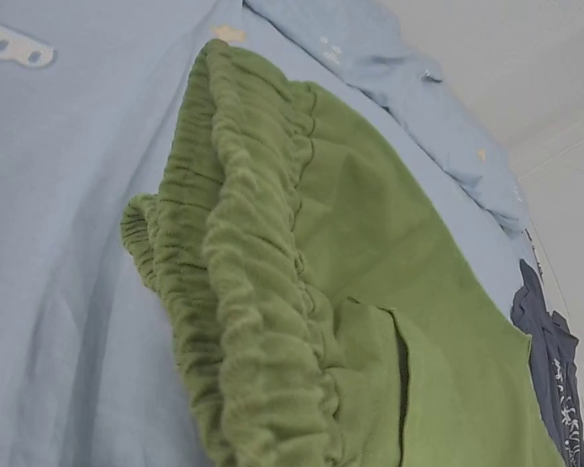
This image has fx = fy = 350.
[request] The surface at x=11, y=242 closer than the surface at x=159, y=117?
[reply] yes
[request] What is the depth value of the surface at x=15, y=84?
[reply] 13.5 centimeters
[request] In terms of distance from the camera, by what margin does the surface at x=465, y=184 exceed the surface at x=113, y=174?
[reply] 48.3 centimeters
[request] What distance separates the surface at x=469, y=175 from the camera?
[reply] 60.7 centimeters
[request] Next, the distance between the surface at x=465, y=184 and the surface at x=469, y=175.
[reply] 2.5 centimeters
